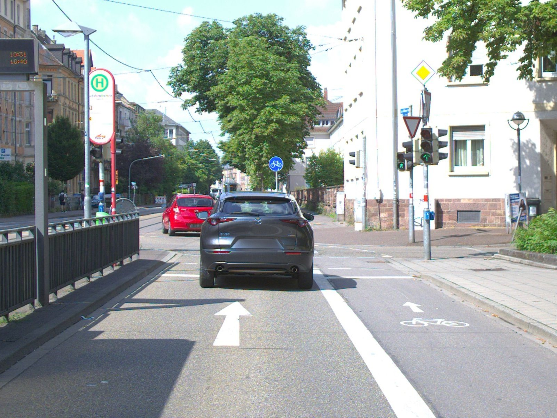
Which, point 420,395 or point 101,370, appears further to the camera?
point 101,370

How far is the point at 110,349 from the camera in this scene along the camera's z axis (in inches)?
451

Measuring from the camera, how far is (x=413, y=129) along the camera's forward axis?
40511 millimetres

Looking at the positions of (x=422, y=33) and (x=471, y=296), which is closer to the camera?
(x=471, y=296)

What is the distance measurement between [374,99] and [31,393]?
33960mm

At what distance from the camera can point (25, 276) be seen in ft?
42.7

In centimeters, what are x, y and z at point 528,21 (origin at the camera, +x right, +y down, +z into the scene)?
(664, -494, 3162)

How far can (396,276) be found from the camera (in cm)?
2257

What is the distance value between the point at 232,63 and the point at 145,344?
67.8 metres

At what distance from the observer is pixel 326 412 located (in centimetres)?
824

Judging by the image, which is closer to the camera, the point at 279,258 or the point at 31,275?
the point at 31,275

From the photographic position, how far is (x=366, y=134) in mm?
46239

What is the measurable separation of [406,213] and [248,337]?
28468 mm

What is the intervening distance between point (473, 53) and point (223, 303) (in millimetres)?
19085

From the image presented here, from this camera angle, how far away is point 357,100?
51606 mm

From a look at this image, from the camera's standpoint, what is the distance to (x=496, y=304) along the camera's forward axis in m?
15.6

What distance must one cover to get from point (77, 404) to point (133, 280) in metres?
10.4

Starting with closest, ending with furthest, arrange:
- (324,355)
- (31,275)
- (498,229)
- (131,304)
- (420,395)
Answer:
(420,395) → (324,355) → (31,275) → (131,304) → (498,229)

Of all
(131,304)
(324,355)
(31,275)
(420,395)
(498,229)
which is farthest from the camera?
(498,229)

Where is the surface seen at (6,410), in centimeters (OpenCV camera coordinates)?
(-187, 138, 821)

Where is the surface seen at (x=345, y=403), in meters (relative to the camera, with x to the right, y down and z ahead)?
(0.48, 1.38, 8.53)

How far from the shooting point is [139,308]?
1557 centimetres

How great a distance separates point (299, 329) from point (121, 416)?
5.44m
